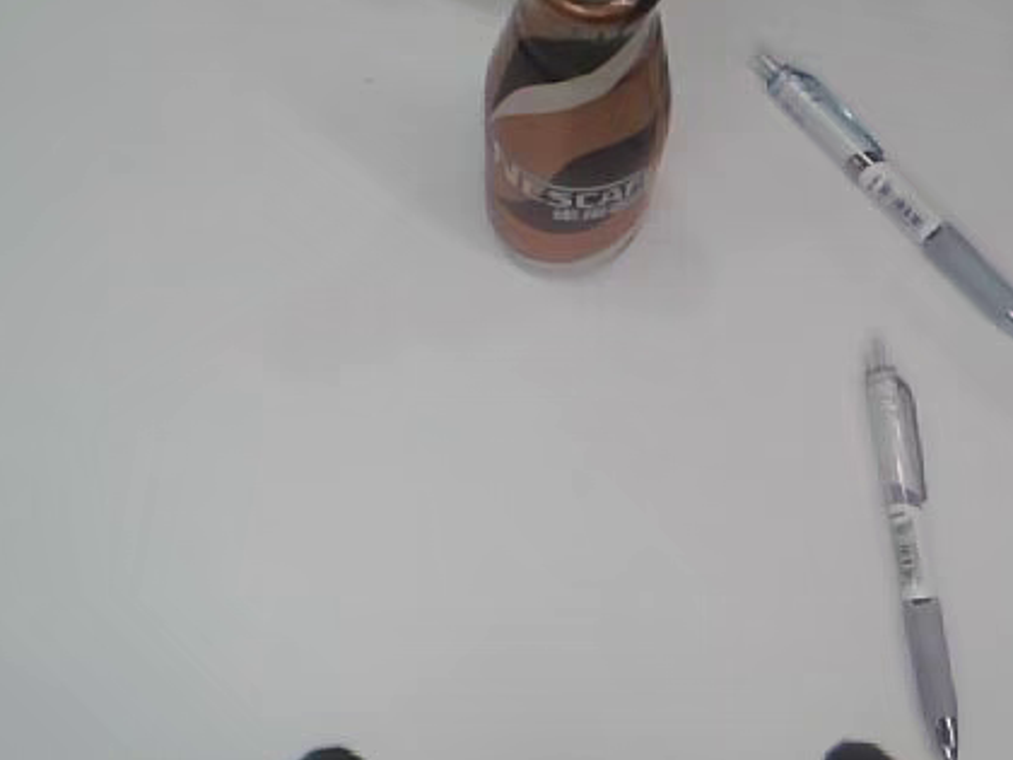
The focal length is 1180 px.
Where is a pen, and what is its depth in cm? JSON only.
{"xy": [830, 124], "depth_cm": 44.1}
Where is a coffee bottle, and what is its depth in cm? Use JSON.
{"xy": [580, 63], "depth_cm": 31.5}
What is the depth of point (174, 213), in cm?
41.9
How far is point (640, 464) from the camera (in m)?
0.413
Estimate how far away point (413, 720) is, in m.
0.388
